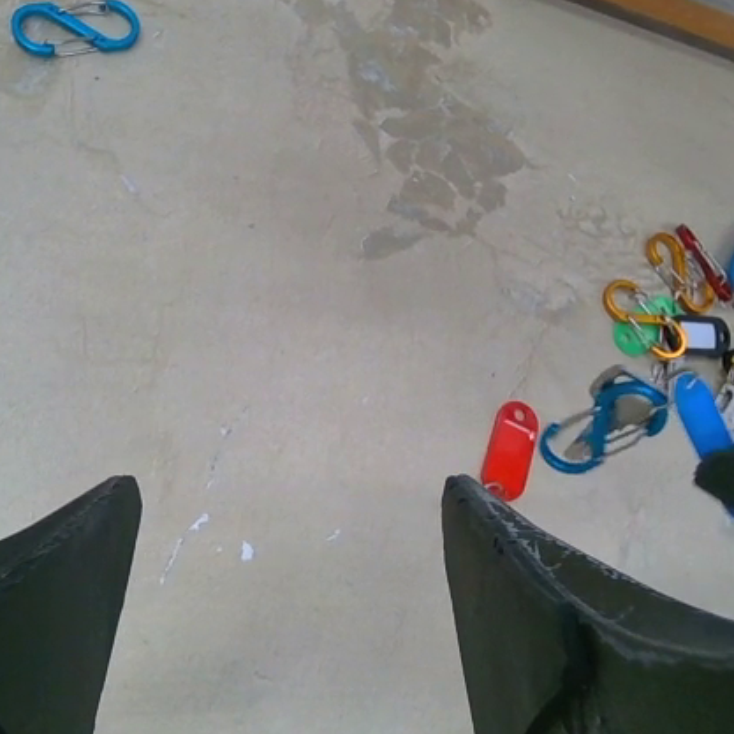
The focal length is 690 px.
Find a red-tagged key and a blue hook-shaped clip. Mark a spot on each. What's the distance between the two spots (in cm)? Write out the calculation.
Red-tagged key: pixel (513, 442), depth: about 31.7 cm
Blue hook-shaped clip: pixel (94, 41), depth: about 28.6 cm
Difference in the image plane: about 25.2 cm
Depth difference = 31.7 - 28.6 = 3.1 cm
Distance = sqrt(difference in the image plane^2 + depth difference^2) = sqrt(25.2^2 + 3.1^2) = 25.4 cm
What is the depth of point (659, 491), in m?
0.347
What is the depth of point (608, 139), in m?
0.386
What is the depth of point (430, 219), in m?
0.332
